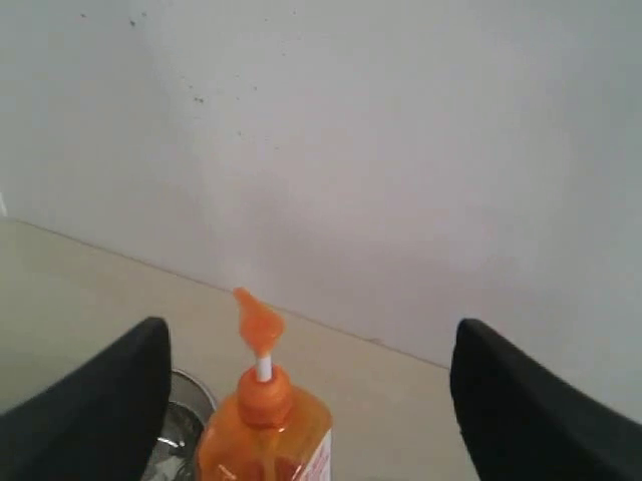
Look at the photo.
<question>Who's farther from the camera here, pixel [318, 50] or pixel [292, 237]?</question>
<answer>pixel [292, 237]</answer>
<question>Compute the depth of pixel [288, 148] in camera coordinates. Measure in centimetres.</question>
<answer>64.9</answer>
<question>What depth does the camera see pixel [385, 204] at, in centimetres?</question>
<answer>61.7</answer>
<question>How far away from the viewer does pixel [138, 30] sit, in centimetres?</question>
<answer>68.1</answer>
<question>From pixel [292, 237], how far is pixel [385, 204], in centimetres?</question>
<answer>15.9</answer>
<question>What depth would a depth sensor at the camera report for pixel [506, 400], in centimetres?</question>
<answer>8.9</answer>
<question>Tell me the distance from the camera to pixel [272, 205]. Measure in centimetres.</question>
<answer>70.1</answer>
